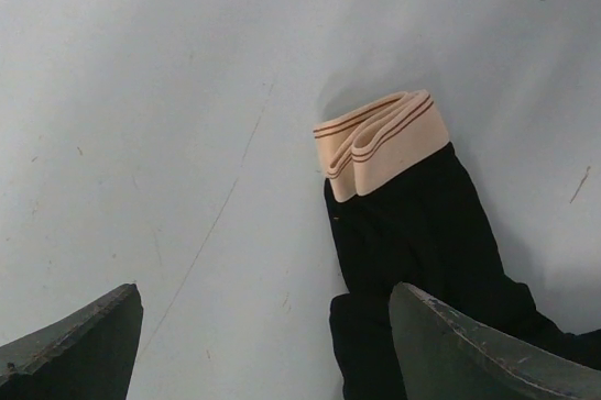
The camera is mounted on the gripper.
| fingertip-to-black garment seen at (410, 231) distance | 15.0 centimetres |
